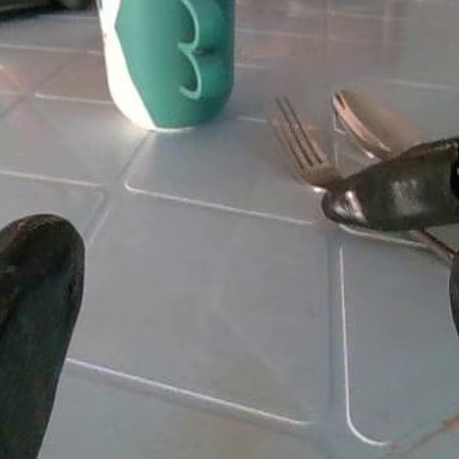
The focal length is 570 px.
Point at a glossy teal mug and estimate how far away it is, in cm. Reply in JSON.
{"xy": [163, 0], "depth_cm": 29.5}
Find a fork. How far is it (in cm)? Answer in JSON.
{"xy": [313, 166], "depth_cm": 30.5}
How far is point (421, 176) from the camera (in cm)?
22.3
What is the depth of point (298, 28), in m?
0.561
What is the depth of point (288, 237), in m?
0.248
